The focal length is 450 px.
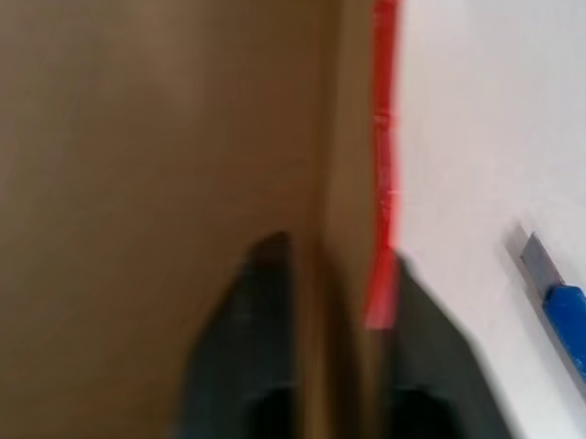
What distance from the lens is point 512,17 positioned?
0.158 meters

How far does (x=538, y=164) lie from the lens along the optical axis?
0.154 m

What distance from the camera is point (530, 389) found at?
0.147 metres

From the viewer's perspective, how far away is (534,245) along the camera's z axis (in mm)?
152

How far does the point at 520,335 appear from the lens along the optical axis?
149 mm

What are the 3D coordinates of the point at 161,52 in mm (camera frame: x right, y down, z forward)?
(-38, -49, 129)

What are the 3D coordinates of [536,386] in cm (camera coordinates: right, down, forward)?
(7.9, 5.4, 14.7)

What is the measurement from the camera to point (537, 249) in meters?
0.151

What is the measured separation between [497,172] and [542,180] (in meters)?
0.016

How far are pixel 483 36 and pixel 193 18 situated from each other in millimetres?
100

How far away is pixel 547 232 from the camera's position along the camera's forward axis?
0.498 ft

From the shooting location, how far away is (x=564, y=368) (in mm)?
148

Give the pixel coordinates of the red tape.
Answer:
(384, 151)

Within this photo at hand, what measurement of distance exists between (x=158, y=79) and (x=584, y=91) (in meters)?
0.144
